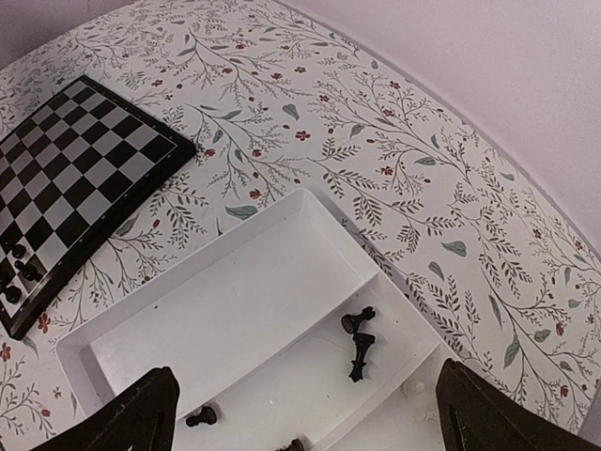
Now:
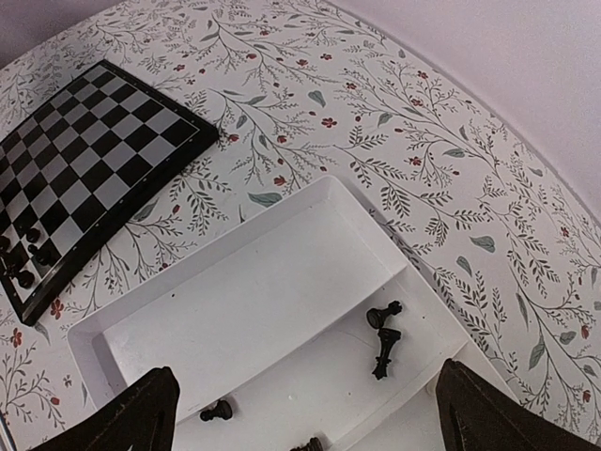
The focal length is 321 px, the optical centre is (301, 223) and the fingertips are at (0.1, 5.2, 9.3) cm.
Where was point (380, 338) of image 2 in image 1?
[355, 342]
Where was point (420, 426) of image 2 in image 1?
[396, 425]
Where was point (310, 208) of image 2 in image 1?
[284, 219]
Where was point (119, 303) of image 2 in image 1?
[105, 316]
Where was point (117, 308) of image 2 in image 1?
[103, 321]
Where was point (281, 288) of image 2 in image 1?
[258, 298]
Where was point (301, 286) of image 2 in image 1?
[278, 295]
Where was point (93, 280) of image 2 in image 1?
[78, 294]
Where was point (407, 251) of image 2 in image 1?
[379, 258]
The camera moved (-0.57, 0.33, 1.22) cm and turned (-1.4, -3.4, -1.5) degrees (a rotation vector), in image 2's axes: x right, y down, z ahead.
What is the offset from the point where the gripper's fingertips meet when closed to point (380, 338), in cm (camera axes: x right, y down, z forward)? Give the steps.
In image 1: (355, 342)
Lens distortion: small
Without the rotation = (355, 342) rotated by (1.4, 3.4, 1.5) degrees = (371, 336)
Shift in x = 371 - 380 = -9 px, too small to triangulate
Depth ~ 24.3 cm
Right of the camera ~ 6.4 cm
Down from the camera ~ 9.3 cm
Offset = (right, down, depth) - fingertips = (6.4, 9.3, 24.3) - (0.1, 5.2, 9.3) = (6.3, 4.1, 15.0) cm
Between the fingers? no
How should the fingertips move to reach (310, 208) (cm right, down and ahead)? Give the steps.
In image 1: (284, 219)
Lens distortion: small
Without the rotation = (284, 219) rotated by (1.4, 3.4, 1.5) degrees = (303, 211)
Shift in x = 303 - 310 = -7 px, too small to triangulate
Depth ~ 29.7 cm
Right of the camera = (x - centre x) * depth / focal length = (310 - 301) * 29.7 / 321 = 0.8 cm
Down from the camera = (y - centre y) * depth / focal length = (208 - 223) * 29.7 / 321 = -1.4 cm
Offset = (right, down, depth) - fingertips = (0.8, -1.4, 29.7) - (0.1, 5.2, 9.3) = (0.7, -6.6, 20.4) cm
Between the fingers? no
